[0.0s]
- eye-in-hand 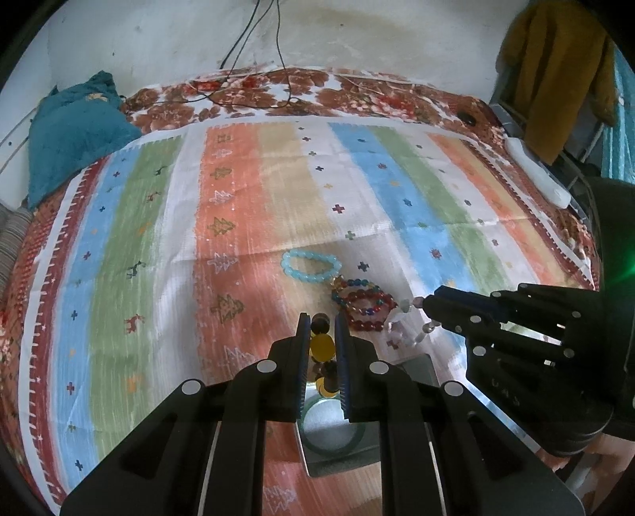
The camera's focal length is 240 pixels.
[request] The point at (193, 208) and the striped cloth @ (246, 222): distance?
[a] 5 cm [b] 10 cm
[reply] [b]
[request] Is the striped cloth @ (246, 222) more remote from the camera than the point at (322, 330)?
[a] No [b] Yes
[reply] [b]
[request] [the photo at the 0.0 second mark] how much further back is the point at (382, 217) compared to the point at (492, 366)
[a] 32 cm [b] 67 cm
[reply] [a]
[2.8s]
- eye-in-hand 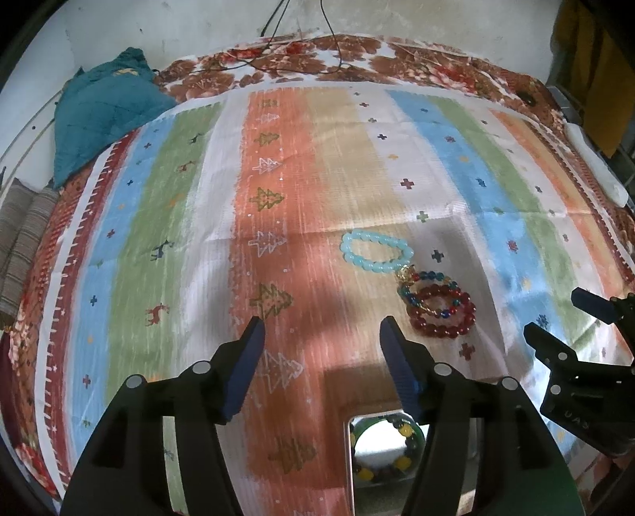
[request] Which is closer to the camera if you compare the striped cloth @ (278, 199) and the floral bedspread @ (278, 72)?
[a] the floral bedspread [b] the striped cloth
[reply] [b]
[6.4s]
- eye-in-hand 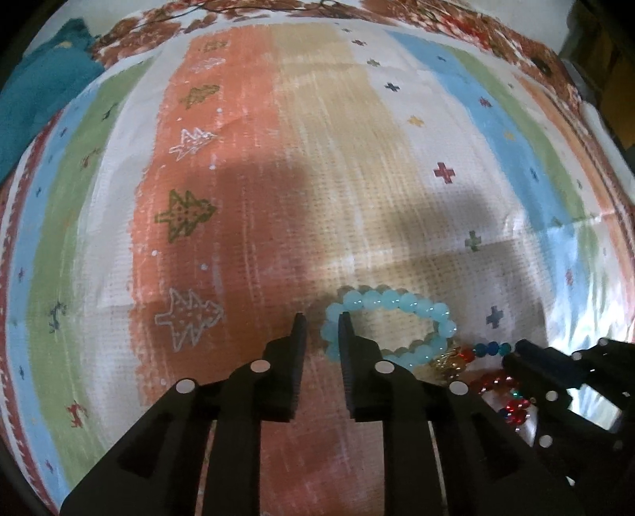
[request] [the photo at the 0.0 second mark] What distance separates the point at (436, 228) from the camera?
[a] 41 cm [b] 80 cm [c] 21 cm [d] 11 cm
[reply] [a]
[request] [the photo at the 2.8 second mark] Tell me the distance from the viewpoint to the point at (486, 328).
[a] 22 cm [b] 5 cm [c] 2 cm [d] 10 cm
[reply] [a]
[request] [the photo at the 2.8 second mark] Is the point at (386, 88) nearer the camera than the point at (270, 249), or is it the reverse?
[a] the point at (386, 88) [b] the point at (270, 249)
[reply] [b]
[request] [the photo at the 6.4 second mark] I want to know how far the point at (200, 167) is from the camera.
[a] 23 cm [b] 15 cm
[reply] [b]
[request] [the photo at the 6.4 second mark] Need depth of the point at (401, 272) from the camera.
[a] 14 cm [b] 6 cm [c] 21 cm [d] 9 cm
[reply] [a]
